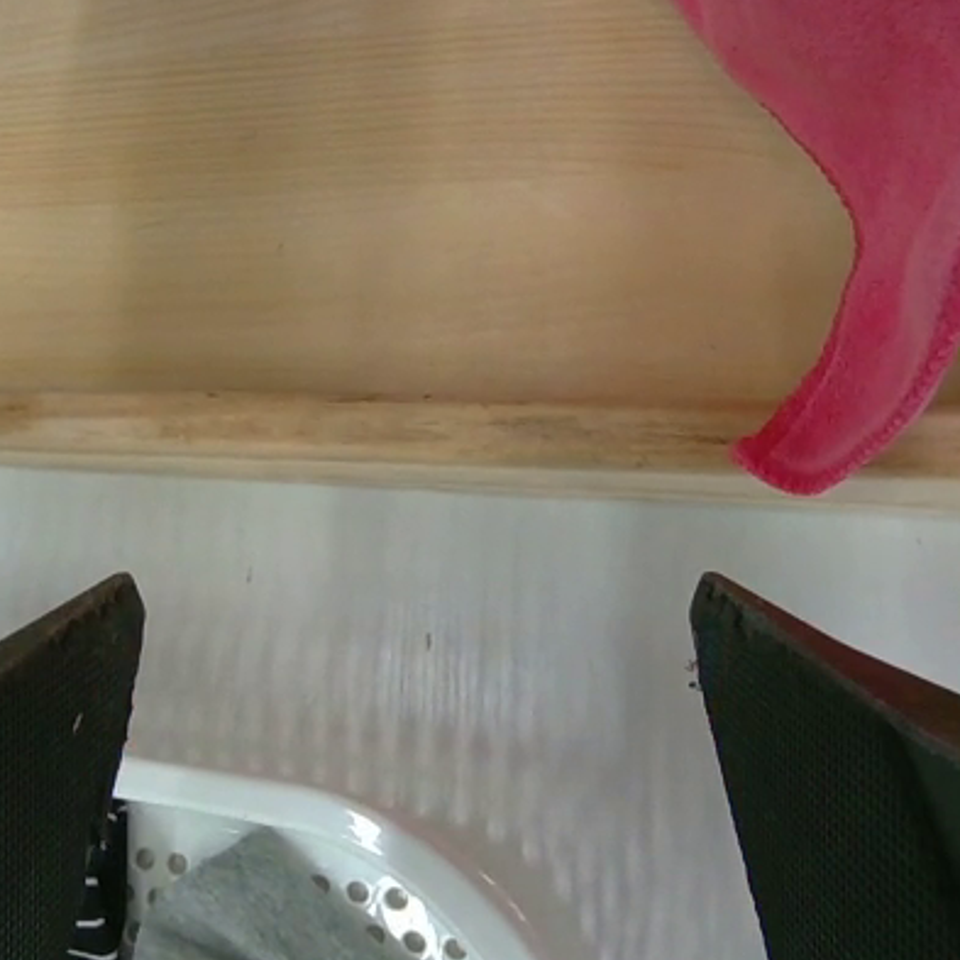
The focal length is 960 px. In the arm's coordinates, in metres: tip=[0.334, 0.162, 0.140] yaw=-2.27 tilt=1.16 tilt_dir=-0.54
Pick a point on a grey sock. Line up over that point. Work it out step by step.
Grey sock: at (252, 958)
Going straight down, the gripper lands at: (575, 653)
Gap right in the picture: about -0.089 m
Gap up in the picture: about -0.080 m
Picture right, in the arm's axes = (cos(yaw), sin(yaw)) = (cos(-2.27), sin(-2.27)) = (-0.644, -0.765)
Picture up, in the arm's axes = (-sin(yaw), cos(yaw)) = (0.765, -0.644)
Move = gap right * picture right + gap up * picture up = -0.089 * (-0.644, -0.765) + (-0.080) * (0.765, -0.644) = (-0.004, 0.120) m
Goal = tip + move = (0.334, 0.162) + (-0.004, 0.120) = (0.330, 0.282) m
Length of the move = sqrt((-0.004)^2 + 0.120^2) = 0.120 m
Lined up already (within 0.02 m)? 0.120 >= 0.02, so no
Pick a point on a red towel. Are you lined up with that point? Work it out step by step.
Red towel: at (931, 25)
Going straight down, the gripper lands at: (575, 653)
Gap right in the picture: about 0.084 m
Gap up in the picture: about 0.081 m
Picture right, in the arm's axes = (cos(yaw), sin(yaw)) = (cos(-2.27), sin(-2.27)) = (-0.644, -0.765)
Picture up, in the arm's axes = (-sin(yaw), cos(yaw)) = (0.765, -0.644)
Move = gap right * picture right + gap up * picture up = 0.084 * (-0.644, -0.765) + 0.081 * (0.765, -0.644) = (0.008, -0.116) m
Goal = tip + move = (0.334, 0.162) + (0.008, -0.116) = (0.342, 0.046) m
Length of the move = sqrt(0.008^2 + (-0.116)^2) = 0.116 m
Lined up (within 0.02 m)? 0.116 >= 0.02, so no
